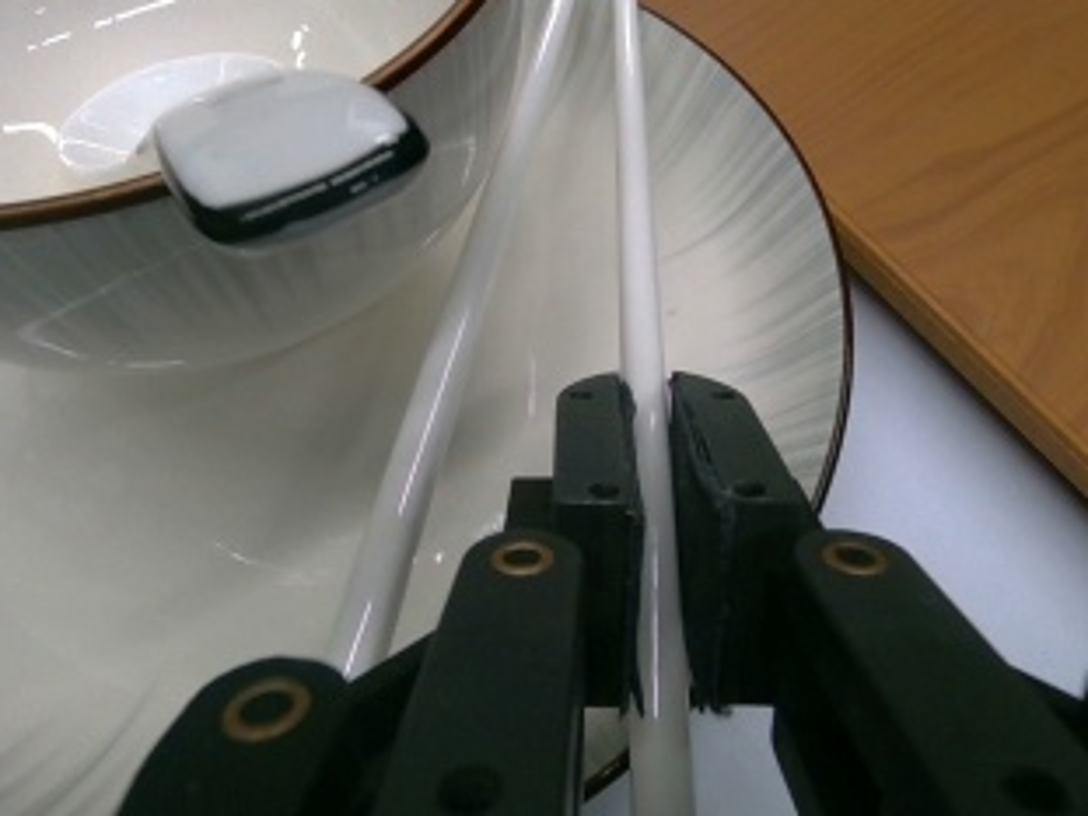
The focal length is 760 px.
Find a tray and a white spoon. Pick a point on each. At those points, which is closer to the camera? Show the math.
Tray: at (1082, 239), depth ≈ 16.0 cm
White spoon: at (288, 148), depth ≈ 5.4 cm
Compare the depths: 5.4 < 16.0
Answer: white spoon
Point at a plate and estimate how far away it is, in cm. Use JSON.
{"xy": [176, 502], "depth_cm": 12.7}
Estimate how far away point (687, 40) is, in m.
0.148
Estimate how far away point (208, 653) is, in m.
0.116
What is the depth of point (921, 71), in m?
0.185
